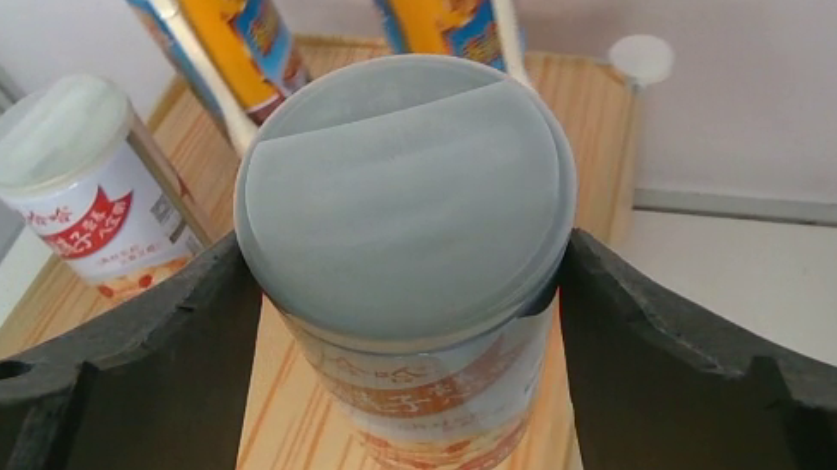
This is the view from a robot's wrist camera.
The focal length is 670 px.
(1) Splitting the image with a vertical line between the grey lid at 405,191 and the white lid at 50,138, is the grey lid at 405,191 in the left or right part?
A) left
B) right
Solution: B)
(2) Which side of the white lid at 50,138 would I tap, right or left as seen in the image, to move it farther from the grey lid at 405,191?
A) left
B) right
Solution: B)
